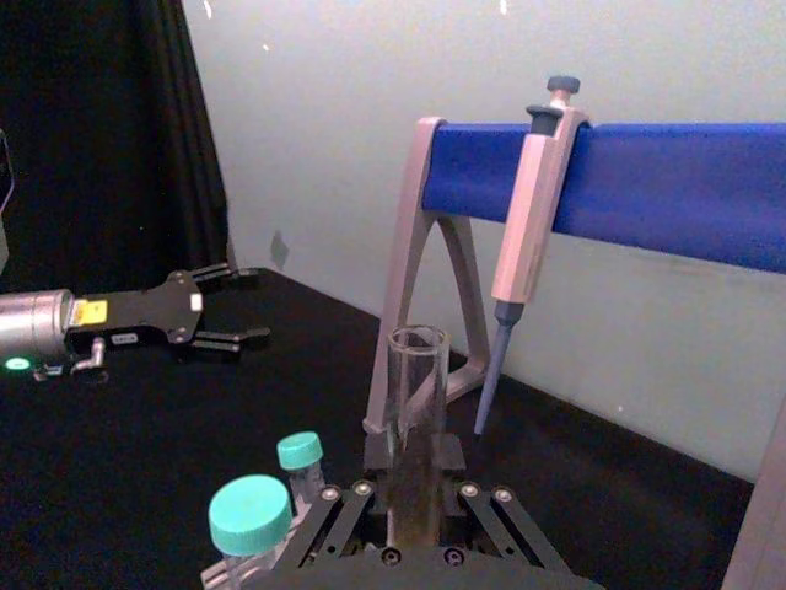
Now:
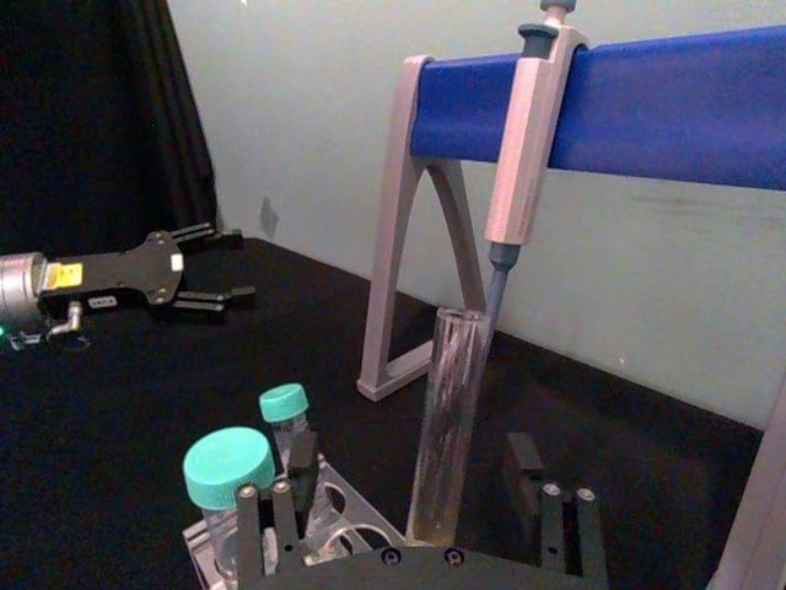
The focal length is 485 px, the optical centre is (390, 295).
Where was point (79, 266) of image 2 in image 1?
[103, 303]
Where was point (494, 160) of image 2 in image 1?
[501, 221]
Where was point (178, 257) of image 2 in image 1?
[197, 297]
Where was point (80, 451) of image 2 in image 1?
[93, 482]
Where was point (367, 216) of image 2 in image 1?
[376, 255]
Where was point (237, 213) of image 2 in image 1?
[248, 245]
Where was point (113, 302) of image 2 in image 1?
[134, 339]
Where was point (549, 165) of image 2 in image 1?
[553, 229]
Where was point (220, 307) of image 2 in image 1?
[236, 348]
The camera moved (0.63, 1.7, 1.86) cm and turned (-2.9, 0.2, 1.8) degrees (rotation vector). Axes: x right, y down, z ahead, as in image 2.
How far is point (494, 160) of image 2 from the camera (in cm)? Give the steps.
Same point in image 1: (501, 221)
Lens distortion: small
Without the rotation = (501, 221) rotated by (2.9, -0.2, -1.8) degrees = (497, 192)
Disparity in y = 192 - 160 = 32 px
Pixels from centre = 192 - 295 = -103 px
Depth = (focal length · move down - pixels from centre · move ahead) / disparity = (485 · 1.7 - (-103) · 1.86) / 32 = (824.5 - (-191.58)) / 32 = 1016.08 / 32 = 31.8 cm
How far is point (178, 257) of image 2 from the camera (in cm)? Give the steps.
Same point in image 1: (197, 297)
Lens distortion: small
Without the rotation = (197, 297) rotated by (2.9, -0.2, -1.8) degrees = (195, 279)
Disparity in y = 279 - 257 = 22 px
Pixels from centre = 279 - 295 = -16 px
Depth = (focal length · move down - pixels from centre · move ahead) / disparity = (485 · 1.7 - (-16) · 1.86) / 22 = (824.5 - (-29.76)) / 22 = 854.26 / 22 = 38.8 cm
